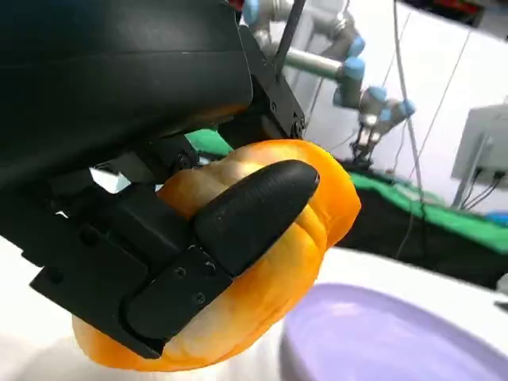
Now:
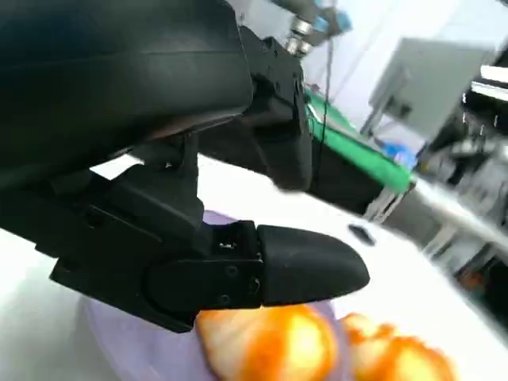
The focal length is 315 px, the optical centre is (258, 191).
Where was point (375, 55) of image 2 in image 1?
[443, 132]
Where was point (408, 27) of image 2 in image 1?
[471, 101]
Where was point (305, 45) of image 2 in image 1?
[374, 135]
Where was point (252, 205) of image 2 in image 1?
[383, 286]
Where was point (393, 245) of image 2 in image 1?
out of view
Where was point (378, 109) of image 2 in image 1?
[466, 181]
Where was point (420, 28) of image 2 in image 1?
[484, 99]
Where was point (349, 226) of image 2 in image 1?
[495, 303]
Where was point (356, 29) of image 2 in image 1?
[419, 111]
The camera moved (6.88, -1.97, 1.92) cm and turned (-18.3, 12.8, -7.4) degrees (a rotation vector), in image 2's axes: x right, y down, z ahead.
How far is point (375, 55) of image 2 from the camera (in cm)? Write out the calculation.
Match in image 1: (443, 132)
Lens distortion: small
Without the rotation = (443, 132) rotated by (18.3, -12.8, 7.4) degrees = (383, 51)
Shift in x = 383 − 375 = 8 px, too small to triangulate
Estimated depth ≈ 197.1 cm
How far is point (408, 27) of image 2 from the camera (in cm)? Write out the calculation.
Match in image 1: (471, 101)
Lens distortion: small
Without the rotation = (471, 101) rotated by (18.3, -12.8, 7.4) degrees = (416, 23)
Shift in x = 416 − 408 = 8 px, too small to triangulate
Estimated depth ≈ 190.7 cm
